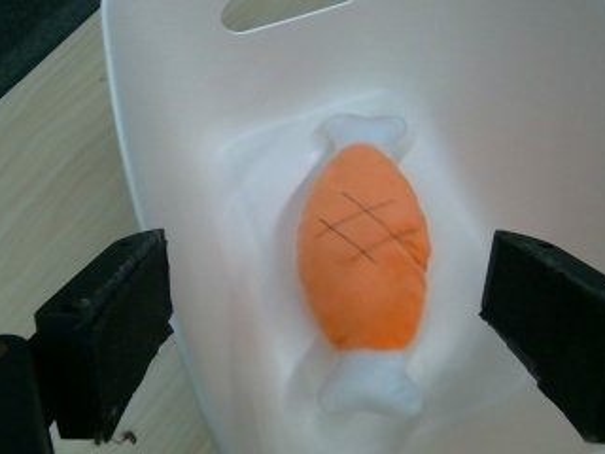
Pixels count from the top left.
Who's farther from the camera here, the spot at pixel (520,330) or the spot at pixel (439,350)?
The spot at pixel (439,350).

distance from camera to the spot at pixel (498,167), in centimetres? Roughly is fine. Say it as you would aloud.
Twenty-six centimetres.

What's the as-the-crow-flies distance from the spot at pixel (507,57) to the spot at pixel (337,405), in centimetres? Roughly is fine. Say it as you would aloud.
Twenty-one centimetres.

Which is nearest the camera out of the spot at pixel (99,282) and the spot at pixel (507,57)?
The spot at pixel (99,282).

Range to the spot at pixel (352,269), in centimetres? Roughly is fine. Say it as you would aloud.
Twenty-two centimetres.

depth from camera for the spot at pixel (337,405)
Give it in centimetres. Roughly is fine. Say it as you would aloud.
Twenty-one centimetres.

